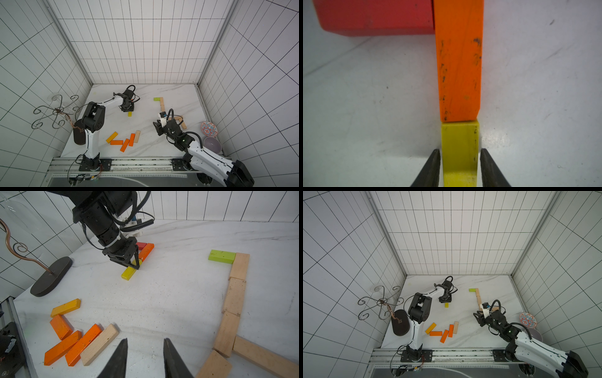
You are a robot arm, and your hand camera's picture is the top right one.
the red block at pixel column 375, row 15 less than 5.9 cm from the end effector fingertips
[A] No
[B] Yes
A

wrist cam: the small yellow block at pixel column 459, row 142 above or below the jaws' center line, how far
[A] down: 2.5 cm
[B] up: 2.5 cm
B

